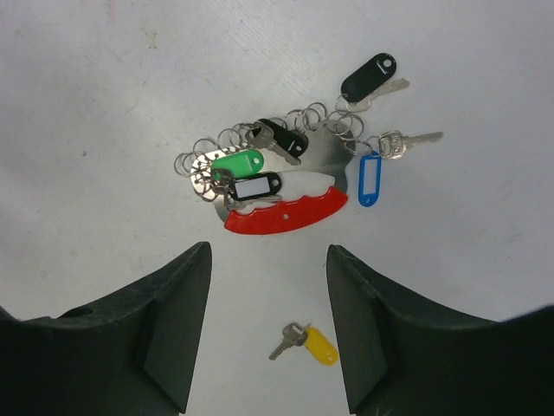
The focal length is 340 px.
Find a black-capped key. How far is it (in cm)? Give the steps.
Pixel: (379, 68)
Endpoints: (343, 97), (393, 58)
Size in the image = sqrt((393 - 343)**2 + (97 - 58)**2) = 63 px
Actual size ~ 4.9 cm
Depth = focal length * actual size / size in the image = 340 * 4.9 / 63 = 26.4 cm
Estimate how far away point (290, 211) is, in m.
0.31
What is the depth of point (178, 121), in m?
0.31
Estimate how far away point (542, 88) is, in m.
0.27
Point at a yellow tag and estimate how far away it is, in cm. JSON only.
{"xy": [316, 344], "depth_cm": 34.8}
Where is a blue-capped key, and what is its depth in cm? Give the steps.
Pixel: (370, 162)
Endpoints: (368, 206), (371, 154)
Size in the image = sqrt((371 - 368)**2 + (206 - 154)**2) = 52 px
Actual size ~ 4.6 cm
Depth = focal length * actual size / size in the image = 340 * 4.6 / 52 = 30.1 cm
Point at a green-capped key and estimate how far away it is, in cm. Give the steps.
Pixel: (245, 164)
Endpoints: (234, 154), (241, 177)
Size in the image = sqrt((241 - 234)**2 + (177 - 154)**2) = 24 px
Actual size ~ 2.2 cm
Depth = focal length * actual size / size in the image = 340 * 2.2 / 24 = 31.2 cm
